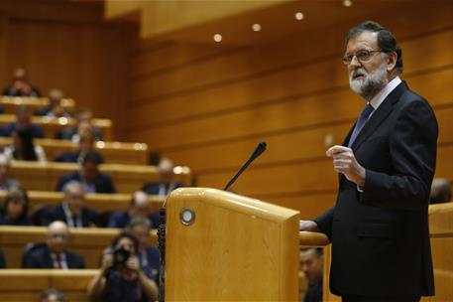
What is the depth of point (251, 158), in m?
4.012
